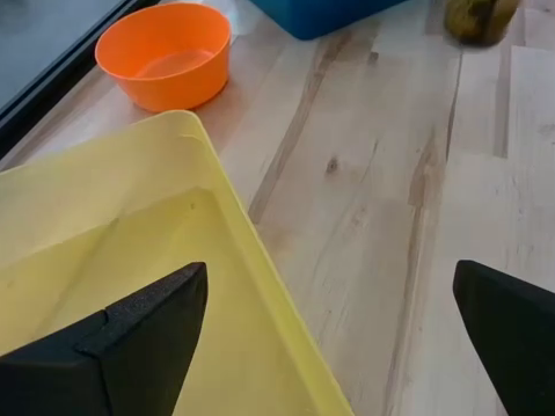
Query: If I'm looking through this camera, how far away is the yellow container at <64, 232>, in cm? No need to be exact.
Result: 27
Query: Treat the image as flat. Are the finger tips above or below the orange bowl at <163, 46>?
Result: Below.
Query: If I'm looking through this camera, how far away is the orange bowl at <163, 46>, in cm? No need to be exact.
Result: 38
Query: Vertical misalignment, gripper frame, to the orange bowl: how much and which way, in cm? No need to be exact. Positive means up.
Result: 8
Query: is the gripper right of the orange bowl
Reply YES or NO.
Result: YES.
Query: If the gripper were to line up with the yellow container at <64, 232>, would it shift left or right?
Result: left
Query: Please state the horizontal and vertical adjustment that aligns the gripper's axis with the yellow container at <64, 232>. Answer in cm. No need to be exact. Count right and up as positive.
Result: (-18, -5)
